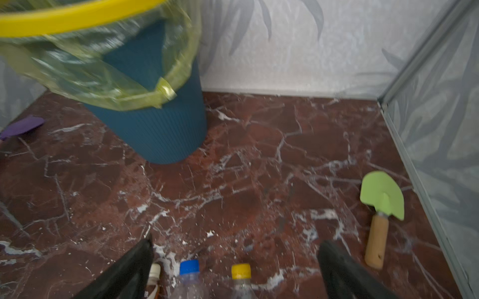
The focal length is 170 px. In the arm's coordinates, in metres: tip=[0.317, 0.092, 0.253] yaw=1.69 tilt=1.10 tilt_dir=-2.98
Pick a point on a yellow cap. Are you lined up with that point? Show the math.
Yellow cap: at (240, 269)
Spot straight below the gripper: (241, 269)
Gap right in the image ≈ -0.002 m
Gap up in the image ≈ 0.000 m
Image right, in the arm's axes = (cos(yaw), sin(yaw)) = (cos(1.69), sin(1.69)) = (-0.119, 0.993)
Image up, in the arm's axes = (-sin(yaw), cos(yaw)) = (-0.993, -0.119)
Move = gap right · image right + gap up · image up = -0.002 · (-0.119, 0.993) + 0.000 · (-0.993, -0.119) = (0.000, -0.002) m
New position = tip + move = (0.317, 0.092) + (0.000, -0.002) = (0.317, 0.090) m
Length of the move = √(0.000² + (-0.002)²) = 0.002 m
Lined up (within 0.02 m)? 0.002 < 0.02, so yes
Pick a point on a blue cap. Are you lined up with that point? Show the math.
Blue cap: at (188, 266)
Spot straight below the gripper: (241, 269)
Gap right in the image ≈ -0.082 m
Gap up in the image ≈ 0.005 m
Image right, in the arm's axes = (cos(yaw), sin(yaw)) = (cos(1.69), sin(1.69)) = (-0.119, 0.993)
Image up, in the arm's axes = (-sin(yaw), cos(yaw)) = (-0.993, -0.119)
Move = gap right · image right + gap up · image up = -0.082 · (-0.119, 0.993) + 0.005 · (-0.993, -0.119) = (0.005, -0.082) m
New position = tip + move = (0.317, 0.092) + (0.005, -0.082) = (0.322, 0.010) m
Length of the move = √(0.005² + (-0.082)²) = 0.082 m
Lined up (within 0.02 m)? 0.082 ≥ 0.02, so no
